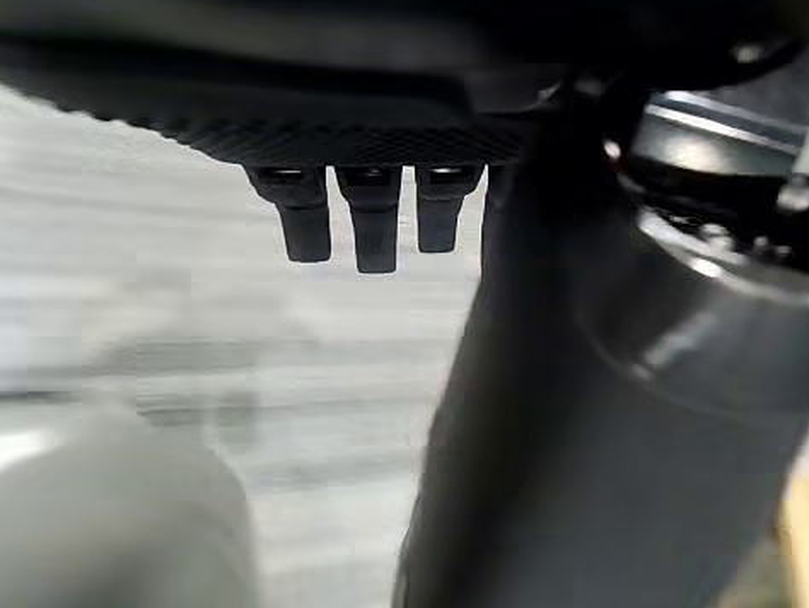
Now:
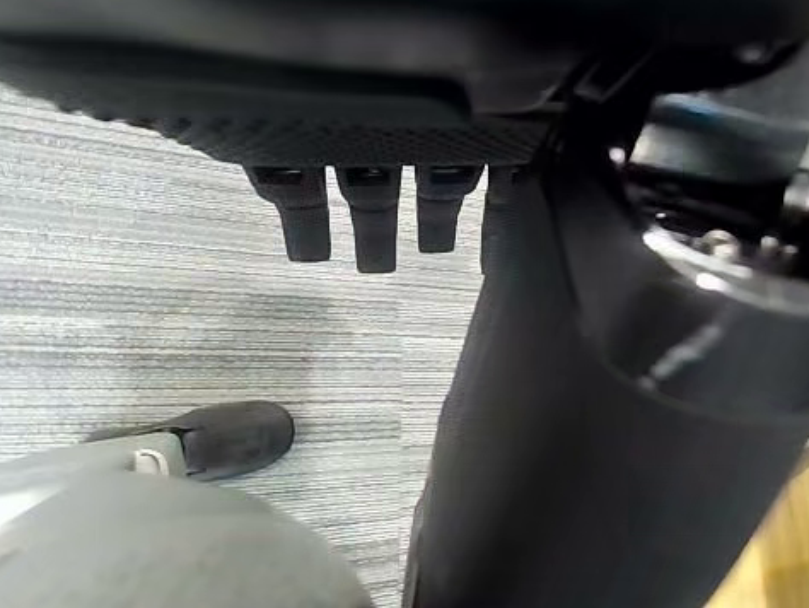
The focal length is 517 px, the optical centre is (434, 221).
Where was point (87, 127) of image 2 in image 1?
[202, 192]
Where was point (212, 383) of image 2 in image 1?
[326, 415]
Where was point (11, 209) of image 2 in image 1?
[141, 272]
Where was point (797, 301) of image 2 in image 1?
on the gripper
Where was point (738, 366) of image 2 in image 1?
moved
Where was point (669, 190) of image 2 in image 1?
on the gripper
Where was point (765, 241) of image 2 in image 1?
on the gripper
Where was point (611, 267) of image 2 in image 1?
moved
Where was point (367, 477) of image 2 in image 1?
hidden
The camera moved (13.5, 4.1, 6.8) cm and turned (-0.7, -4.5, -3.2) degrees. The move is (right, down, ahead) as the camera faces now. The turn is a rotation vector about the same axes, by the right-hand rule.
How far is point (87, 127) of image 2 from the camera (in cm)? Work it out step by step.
In image 1: (202, 192)
Lens distortion: small
Corrected for the turn = (202, 192) rotated by (0.7, 4.5, 3.2) degrees = (251, 175)
Disparity in x = 251 - 87 = 164 px
Pixels from centre = 251 - 434 = -183 px
Depth = (focal length * move right - pixels from centre * move ahead) / disparity = (517 * 13.5 - (-183) * 6.8) / 164 = (6979.5 - (-1244.4)) / 164 = 8223.9 / 164 = 50.1 cm
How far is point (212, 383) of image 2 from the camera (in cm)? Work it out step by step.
In image 1: (326, 415)
Lens distortion: small
Corrected for the turn = (326, 415) rotated by (0.7, 4.5, 3.2) degrees = (358, 400)
Disparity in x = 358 - 212 = 146 px
Pixels from centre = 358 - 434 = -76 px
Depth = (focal length * move right - pixels from centre * move ahead) / disparity = (517 * 13.5 - (-76) * 6.8) / 146 = (6979.5 - (-516.8)) / 146 = 7496.3 / 146 = 51.3 cm
